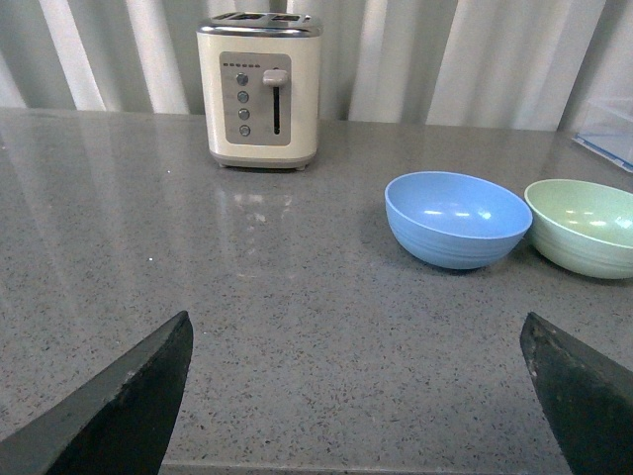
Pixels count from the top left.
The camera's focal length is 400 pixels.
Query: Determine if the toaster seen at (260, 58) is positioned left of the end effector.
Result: Yes.
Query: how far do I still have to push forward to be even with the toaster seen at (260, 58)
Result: The axial distance from the jaws to the toaster seen at (260, 58) is 434 mm.
